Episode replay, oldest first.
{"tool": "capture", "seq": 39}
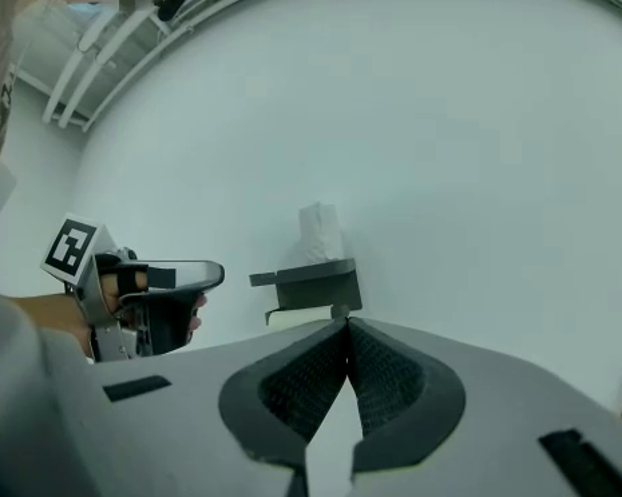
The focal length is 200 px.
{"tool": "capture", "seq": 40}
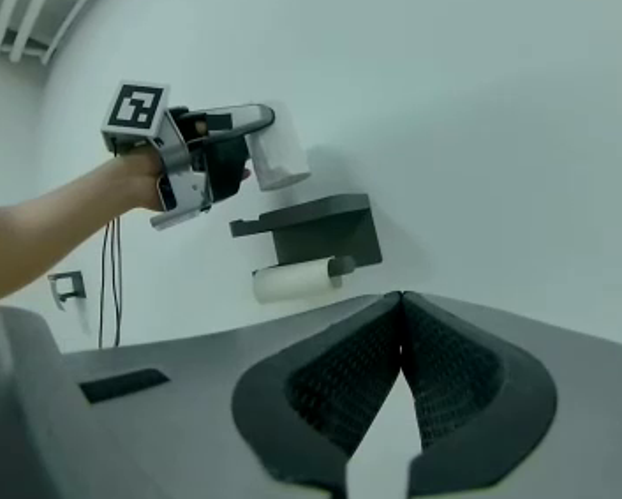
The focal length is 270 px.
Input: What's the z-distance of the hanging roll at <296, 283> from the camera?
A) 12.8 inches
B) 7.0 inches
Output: A)
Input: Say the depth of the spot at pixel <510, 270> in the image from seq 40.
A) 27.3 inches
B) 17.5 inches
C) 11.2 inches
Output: C)
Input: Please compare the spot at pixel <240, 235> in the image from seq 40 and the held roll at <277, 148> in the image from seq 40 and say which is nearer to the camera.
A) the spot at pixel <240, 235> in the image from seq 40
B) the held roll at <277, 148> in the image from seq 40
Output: B)
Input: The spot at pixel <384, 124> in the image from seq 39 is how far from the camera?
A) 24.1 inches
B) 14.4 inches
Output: B)
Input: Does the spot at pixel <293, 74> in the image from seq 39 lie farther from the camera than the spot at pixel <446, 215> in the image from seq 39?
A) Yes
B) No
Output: A)
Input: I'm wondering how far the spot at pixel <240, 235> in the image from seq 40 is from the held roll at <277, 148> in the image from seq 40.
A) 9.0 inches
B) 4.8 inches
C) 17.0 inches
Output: B)
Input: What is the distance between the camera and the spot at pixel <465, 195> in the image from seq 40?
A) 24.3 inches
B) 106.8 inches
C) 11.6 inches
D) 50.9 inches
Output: C)
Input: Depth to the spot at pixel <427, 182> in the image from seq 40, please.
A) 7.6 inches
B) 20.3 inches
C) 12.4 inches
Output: C)
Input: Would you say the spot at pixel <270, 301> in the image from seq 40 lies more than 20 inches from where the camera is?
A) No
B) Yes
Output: A)
